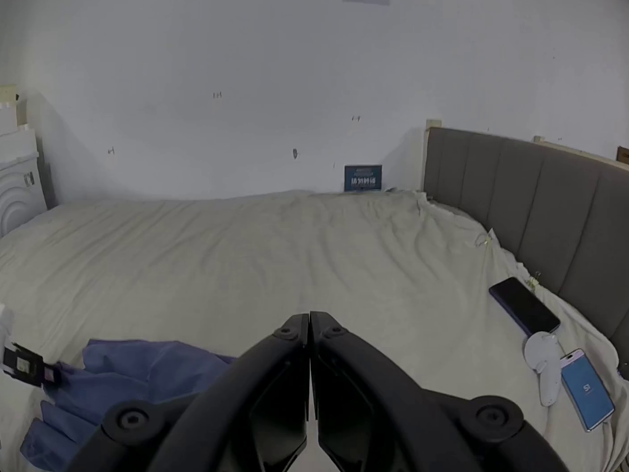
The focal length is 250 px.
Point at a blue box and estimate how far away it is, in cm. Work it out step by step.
Pixel: (363, 176)
Edge pixels: (344, 178), (381, 177)
Size in the image = √((381 − 344)² + (178 − 177)²) = 37 px
Physical size ≈ 17.8 cm
Depth = focal length × physical size / size in the image = 250 × 17.8 / 37 = 120.3 cm
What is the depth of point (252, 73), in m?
0.983
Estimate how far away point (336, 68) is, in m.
0.996
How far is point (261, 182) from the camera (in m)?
1.140
